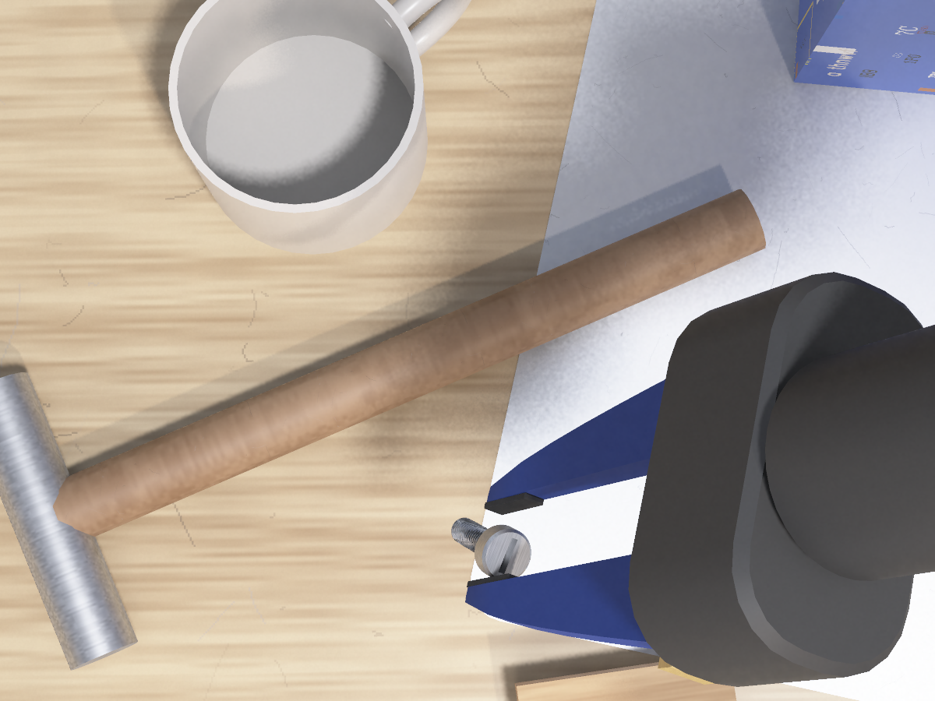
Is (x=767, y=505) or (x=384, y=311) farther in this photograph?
(x=384, y=311)

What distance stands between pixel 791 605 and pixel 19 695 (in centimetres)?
42.6

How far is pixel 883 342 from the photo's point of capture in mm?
443

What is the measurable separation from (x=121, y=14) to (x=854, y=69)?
0.29 m

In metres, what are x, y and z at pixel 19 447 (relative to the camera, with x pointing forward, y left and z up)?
(0.783, 0.166, -0.036)

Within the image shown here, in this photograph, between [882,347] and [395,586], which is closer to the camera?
[882,347]

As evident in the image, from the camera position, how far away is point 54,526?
0.78 meters

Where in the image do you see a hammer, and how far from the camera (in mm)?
[315, 410], 785 mm

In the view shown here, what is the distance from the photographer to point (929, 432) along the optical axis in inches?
16.13

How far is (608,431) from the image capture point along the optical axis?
559mm

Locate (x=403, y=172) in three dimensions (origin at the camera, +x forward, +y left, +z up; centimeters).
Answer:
(76.2, 2.3, 6.4)

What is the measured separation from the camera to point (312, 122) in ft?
2.69

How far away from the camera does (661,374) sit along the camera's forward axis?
0.81 metres

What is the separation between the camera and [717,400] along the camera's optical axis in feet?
1.57

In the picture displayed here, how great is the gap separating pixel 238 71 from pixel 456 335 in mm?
138

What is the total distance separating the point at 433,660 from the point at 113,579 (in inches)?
4.95

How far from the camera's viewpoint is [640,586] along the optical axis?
480mm

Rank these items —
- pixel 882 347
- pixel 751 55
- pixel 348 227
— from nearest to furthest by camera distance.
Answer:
pixel 882 347 < pixel 348 227 < pixel 751 55
